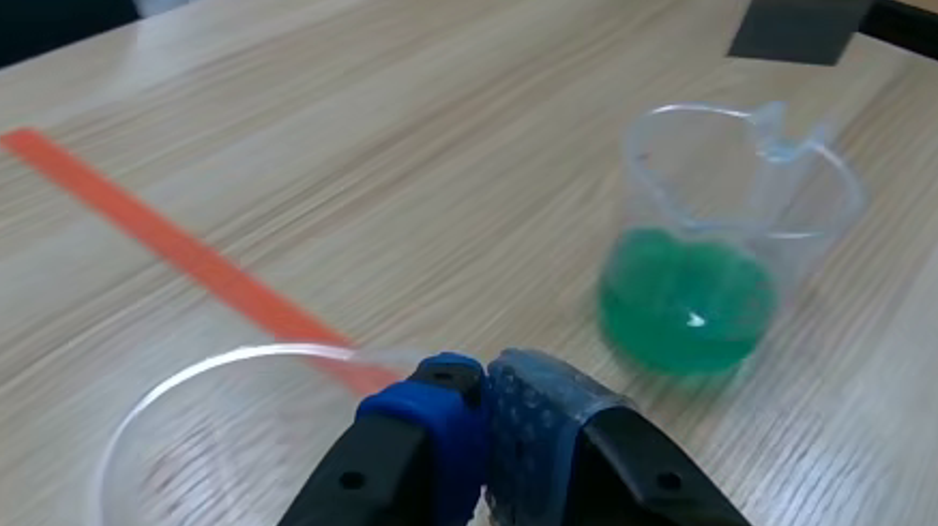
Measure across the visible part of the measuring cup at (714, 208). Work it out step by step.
Actual size ~ 12.4 cm
Opposite edges: (612, 340), (783, 122)
Size in pixels = sqrt((783 - 612)**2 + (340 - 122)**2) = 277 px
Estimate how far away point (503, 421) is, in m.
0.122
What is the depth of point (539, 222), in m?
0.439
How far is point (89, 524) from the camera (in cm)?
29.2
